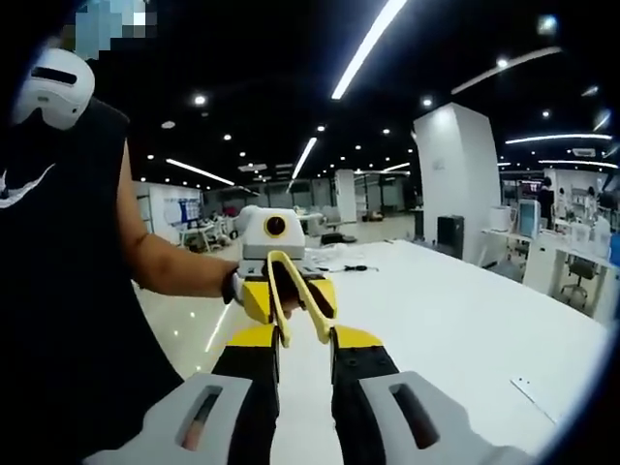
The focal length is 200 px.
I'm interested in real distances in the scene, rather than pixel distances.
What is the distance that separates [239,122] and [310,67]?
1.859 meters

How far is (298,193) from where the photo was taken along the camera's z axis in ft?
19.358

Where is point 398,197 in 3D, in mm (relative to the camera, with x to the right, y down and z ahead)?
(2725, -1176, 5536)

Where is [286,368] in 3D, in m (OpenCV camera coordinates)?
(-0.055, 0.361, 0.477)

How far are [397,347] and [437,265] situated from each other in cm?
78.7

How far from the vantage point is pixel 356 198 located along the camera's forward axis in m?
6.046

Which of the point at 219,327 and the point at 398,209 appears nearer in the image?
the point at 219,327

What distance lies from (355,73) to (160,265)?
7.780 feet

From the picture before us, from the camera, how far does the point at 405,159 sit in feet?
16.571

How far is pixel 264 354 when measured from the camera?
0.254 ft

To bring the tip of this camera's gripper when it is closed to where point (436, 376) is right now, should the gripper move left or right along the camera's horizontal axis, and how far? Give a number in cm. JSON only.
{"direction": "right", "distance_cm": 31.6}

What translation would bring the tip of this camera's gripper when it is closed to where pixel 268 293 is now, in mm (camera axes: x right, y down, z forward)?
(-40, -12, 27)

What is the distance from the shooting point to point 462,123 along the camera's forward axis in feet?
6.148

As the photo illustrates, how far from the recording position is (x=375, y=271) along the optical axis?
113.5cm

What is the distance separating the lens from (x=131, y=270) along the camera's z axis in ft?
0.908

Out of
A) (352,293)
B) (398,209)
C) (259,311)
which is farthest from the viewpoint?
(398,209)

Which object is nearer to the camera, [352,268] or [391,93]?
[352,268]

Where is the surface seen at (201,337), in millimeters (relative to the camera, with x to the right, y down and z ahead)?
(-1198, 1147, 1909)

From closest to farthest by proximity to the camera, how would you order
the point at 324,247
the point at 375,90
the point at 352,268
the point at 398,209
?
the point at 352,268
the point at 324,247
the point at 375,90
the point at 398,209

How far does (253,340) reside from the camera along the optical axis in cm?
8.8

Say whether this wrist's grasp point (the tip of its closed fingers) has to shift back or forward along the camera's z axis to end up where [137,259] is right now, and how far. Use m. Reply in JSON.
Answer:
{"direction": "forward", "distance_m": 0.148}

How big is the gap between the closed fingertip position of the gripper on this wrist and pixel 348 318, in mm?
643

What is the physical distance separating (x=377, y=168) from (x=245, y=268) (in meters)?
6.111

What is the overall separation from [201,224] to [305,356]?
6086mm

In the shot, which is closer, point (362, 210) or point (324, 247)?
point (324, 247)

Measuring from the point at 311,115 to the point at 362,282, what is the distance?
334.8 cm

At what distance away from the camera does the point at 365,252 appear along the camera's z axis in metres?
1.547
